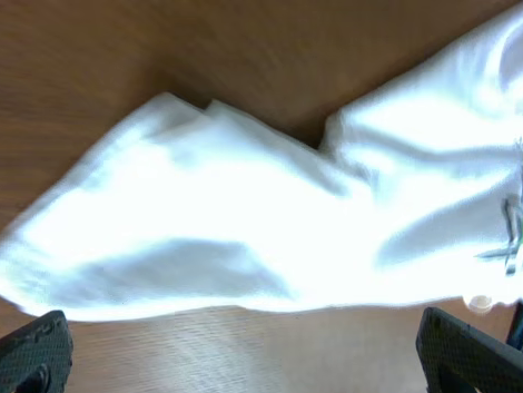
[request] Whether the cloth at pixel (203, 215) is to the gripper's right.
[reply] no
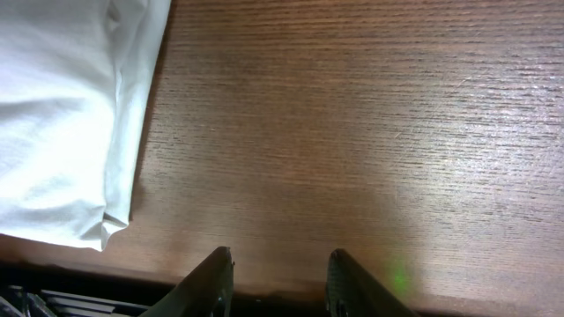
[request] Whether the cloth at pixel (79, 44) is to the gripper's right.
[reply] no
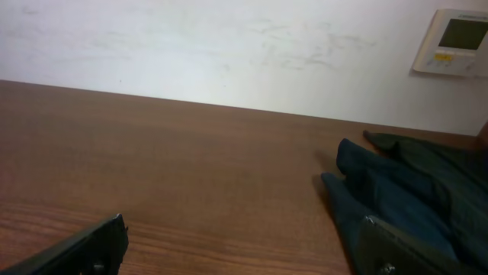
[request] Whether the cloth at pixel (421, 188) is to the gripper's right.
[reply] yes
